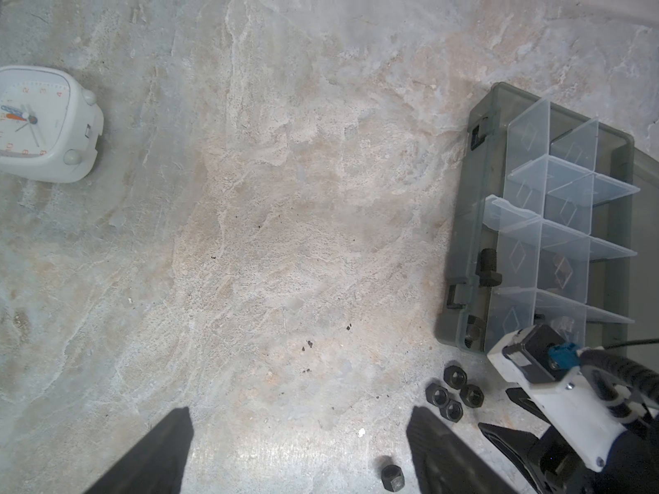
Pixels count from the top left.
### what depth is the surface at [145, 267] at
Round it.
0.26 m

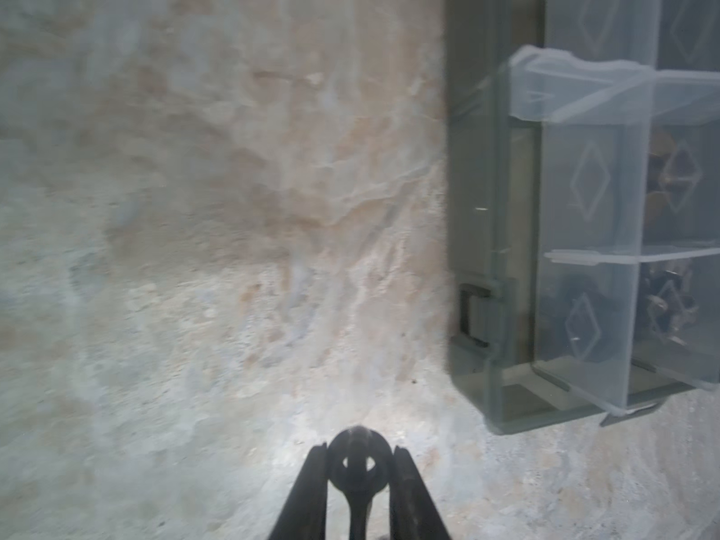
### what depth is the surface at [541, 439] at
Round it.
0.21 m

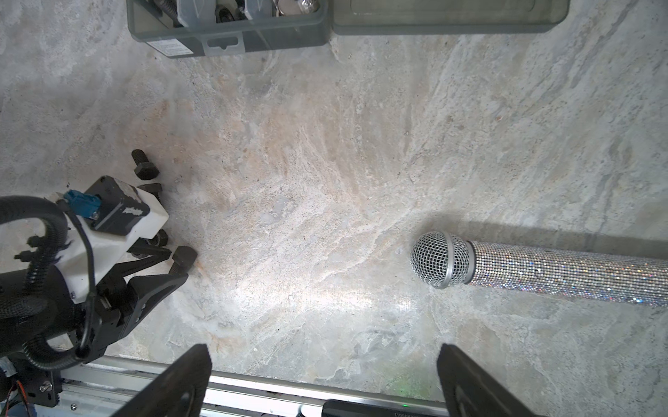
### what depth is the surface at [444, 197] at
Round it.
0.24 m

